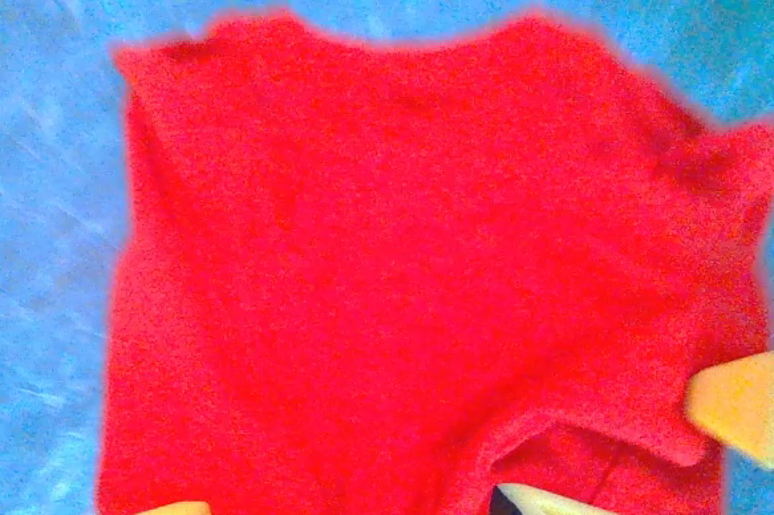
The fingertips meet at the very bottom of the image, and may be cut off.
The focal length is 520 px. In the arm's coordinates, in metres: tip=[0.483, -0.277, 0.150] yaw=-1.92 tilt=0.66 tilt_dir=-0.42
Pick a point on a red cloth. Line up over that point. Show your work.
Red cloth: pixel (421, 278)
Where the gripper would land: (338, 467)
Offset right in the picture ≈ 0.038 m
Offset up in the picture ≈ 0.081 m
Picture right, in the arm's axes = (cos(yaw), sin(yaw)) = (cos(-1.92), sin(-1.92)) = (-0.342, -0.940)
Picture up, in the arm's axes = (-sin(yaw), cos(yaw)) = (0.940, -0.342)
Move = offset right × picture right + offset up × picture up = 0.038 × (-0.342, -0.940) + 0.081 × (0.940, -0.342) = (0.063, -0.063) m
Goal = tip + move = (0.483, -0.277) + (0.063, -0.063) = (0.546, -0.340) m
Distance to move = √(0.063² + (-0.063)²) = 0.089 m
Already lined up (within 0.02 m)? 0.089 ≥ 0.02, so no
